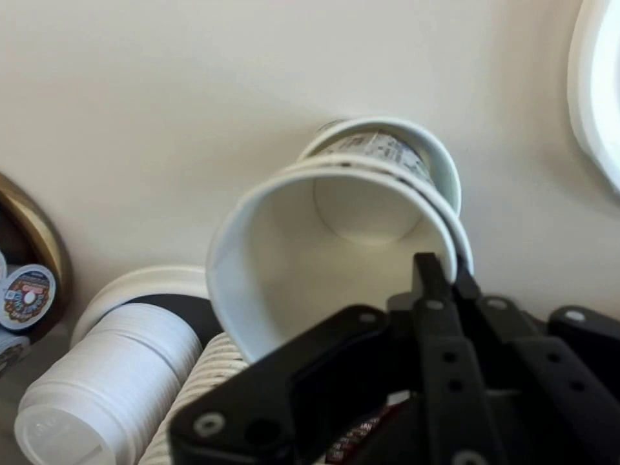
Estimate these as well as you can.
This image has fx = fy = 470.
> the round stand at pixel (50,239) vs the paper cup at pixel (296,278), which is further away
round stand
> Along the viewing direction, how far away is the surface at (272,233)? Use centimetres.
21.0
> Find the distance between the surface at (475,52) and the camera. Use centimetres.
29.7
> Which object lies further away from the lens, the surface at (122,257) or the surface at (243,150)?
surface at (122,257)
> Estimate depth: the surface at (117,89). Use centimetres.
35.1
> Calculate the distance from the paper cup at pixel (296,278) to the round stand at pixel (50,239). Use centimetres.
27.8
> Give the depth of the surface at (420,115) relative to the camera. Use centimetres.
32.0
